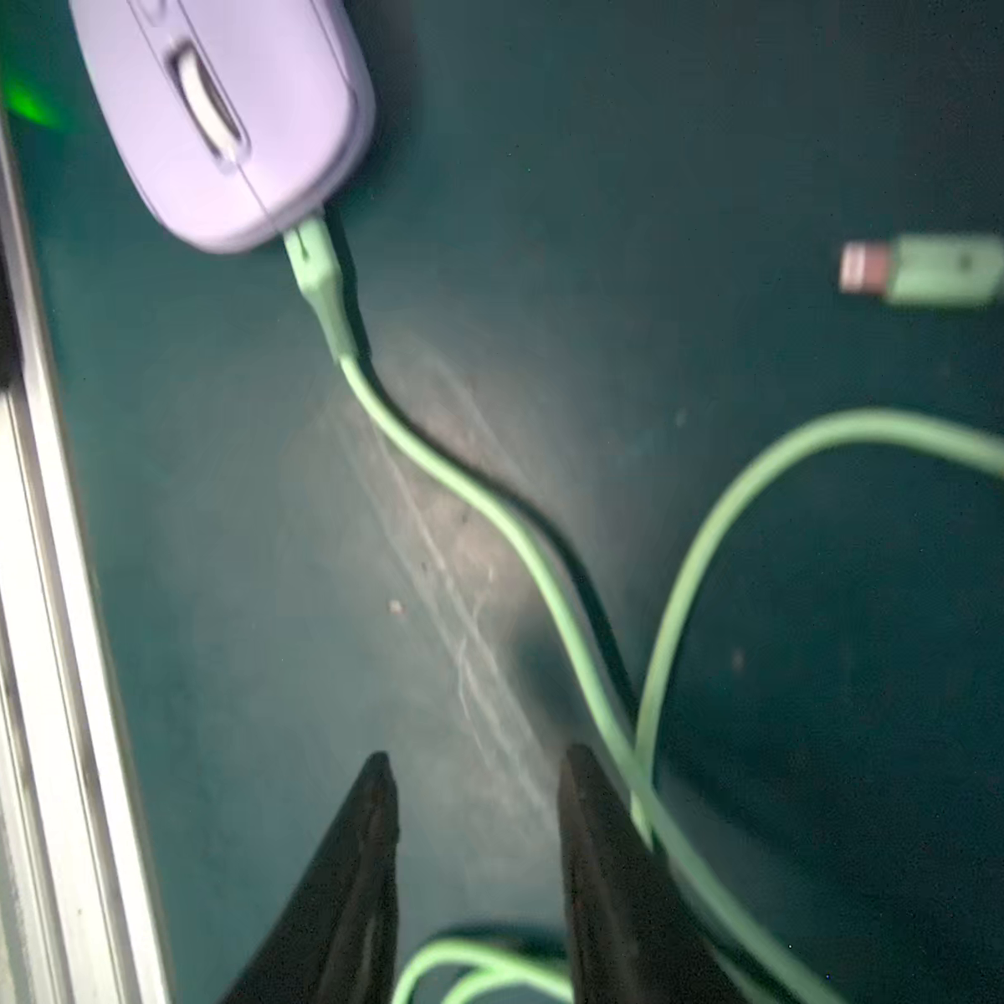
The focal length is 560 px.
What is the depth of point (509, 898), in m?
0.123
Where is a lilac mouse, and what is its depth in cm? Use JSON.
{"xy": [233, 85], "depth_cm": 12.0}
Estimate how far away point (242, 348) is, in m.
0.147
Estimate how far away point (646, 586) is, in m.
0.113
